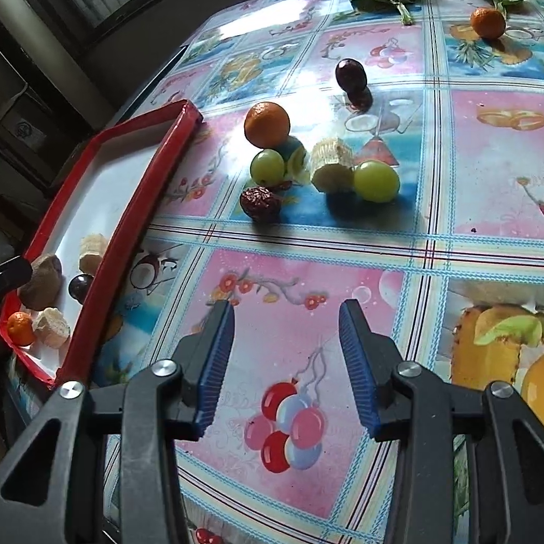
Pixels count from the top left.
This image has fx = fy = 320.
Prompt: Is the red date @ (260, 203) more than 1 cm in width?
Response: yes

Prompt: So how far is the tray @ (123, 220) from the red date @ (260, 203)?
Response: They're about 11.4 cm apart.

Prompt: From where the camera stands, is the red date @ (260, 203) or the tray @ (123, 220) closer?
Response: I'd say the red date.

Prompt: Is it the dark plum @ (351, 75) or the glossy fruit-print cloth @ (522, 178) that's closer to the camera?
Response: The closer one is the glossy fruit-print cloth.

